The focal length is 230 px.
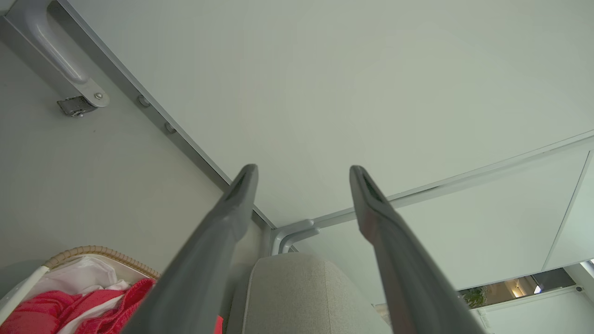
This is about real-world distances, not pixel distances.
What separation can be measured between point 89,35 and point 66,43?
0.221 feet

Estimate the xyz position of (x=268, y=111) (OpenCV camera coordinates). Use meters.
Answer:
(-0.077, -0.131, 0.618)

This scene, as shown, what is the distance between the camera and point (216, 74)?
1.809ft

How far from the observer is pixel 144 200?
55.5cm

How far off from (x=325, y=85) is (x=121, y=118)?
1.765 feet

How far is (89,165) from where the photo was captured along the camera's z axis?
0.467m

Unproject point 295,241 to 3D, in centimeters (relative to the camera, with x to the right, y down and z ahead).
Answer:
(-0.8, 36.5, 99.0)

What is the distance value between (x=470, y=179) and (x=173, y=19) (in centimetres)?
99.7

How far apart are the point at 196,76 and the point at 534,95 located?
0.879 m

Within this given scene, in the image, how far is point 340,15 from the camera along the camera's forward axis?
471 millimetres

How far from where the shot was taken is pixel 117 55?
52.0 cm

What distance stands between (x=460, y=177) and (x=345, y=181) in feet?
1.321

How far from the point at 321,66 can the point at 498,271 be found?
1.476 meters

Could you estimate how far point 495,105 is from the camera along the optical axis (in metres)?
0.589

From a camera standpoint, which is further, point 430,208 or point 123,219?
point 430,208

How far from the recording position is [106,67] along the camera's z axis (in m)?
0.576

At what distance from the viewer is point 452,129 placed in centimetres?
64.5

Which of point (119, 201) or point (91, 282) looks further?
point (119, 201)

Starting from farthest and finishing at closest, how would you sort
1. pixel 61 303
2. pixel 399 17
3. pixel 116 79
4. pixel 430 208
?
1. pixel 430 208
2. pixel 116 79
3. pixel 399 17
4. pixel 61 303

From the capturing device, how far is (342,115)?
2.056 ft

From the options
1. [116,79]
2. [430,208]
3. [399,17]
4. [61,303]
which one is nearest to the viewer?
[61,303]

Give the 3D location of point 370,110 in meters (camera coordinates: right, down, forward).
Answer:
(0.201, -0.133, 0.617)

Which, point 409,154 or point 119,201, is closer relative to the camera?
point 119,201
